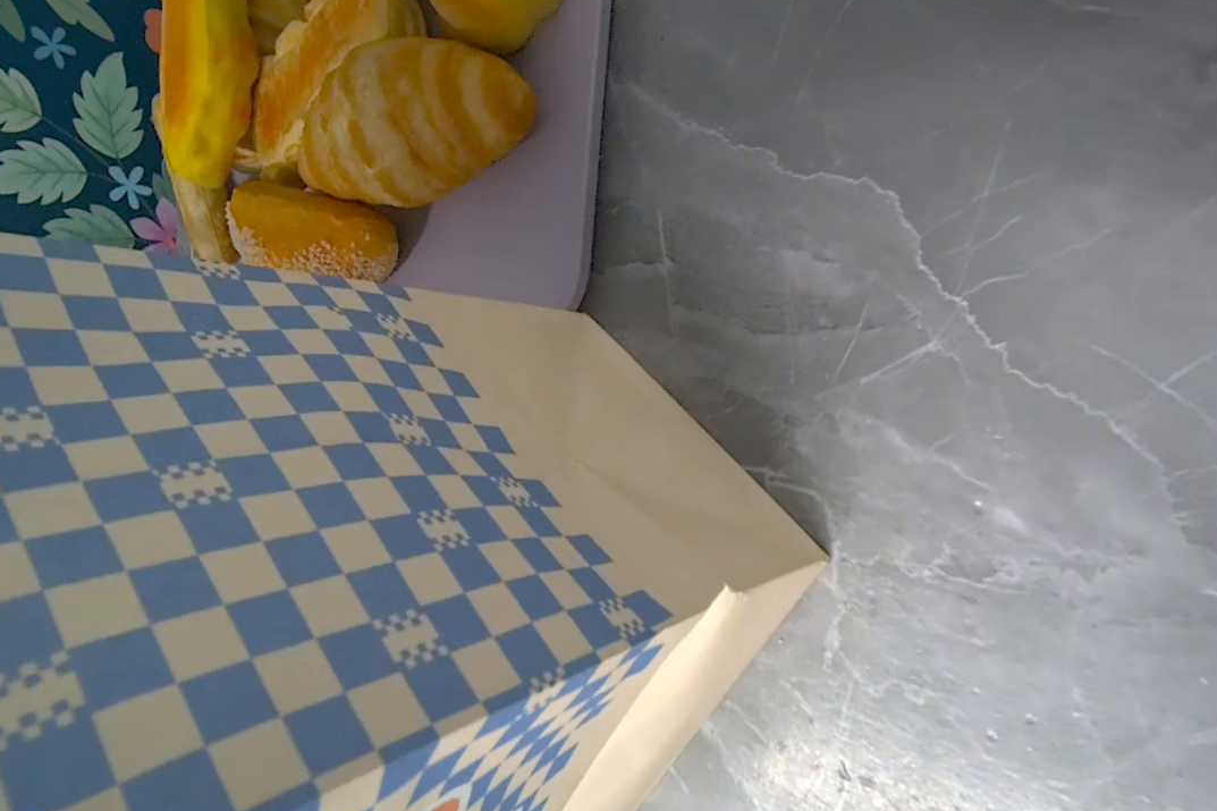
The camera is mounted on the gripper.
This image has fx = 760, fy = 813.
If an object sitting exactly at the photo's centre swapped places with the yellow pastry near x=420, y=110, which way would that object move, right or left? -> left
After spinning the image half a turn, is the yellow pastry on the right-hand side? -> yes
